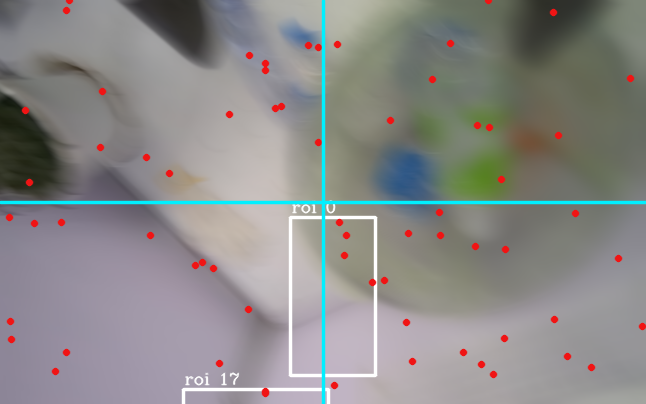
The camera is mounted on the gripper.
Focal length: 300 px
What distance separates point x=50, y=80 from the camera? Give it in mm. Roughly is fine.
501 millimeters.
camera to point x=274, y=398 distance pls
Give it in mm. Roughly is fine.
630 millimeters.
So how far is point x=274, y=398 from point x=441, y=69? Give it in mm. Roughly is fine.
665 millimeters.
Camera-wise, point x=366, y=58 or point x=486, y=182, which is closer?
Point x=366, y=58.
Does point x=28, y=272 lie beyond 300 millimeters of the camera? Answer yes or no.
Yes.
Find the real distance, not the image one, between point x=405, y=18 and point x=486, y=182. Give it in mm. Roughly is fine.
133 millimeters.
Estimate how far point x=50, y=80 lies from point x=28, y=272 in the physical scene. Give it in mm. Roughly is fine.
276 millimeters.
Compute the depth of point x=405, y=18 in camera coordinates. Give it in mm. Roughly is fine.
182 millimeters.
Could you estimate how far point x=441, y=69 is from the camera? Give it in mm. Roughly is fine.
194 millimeters.
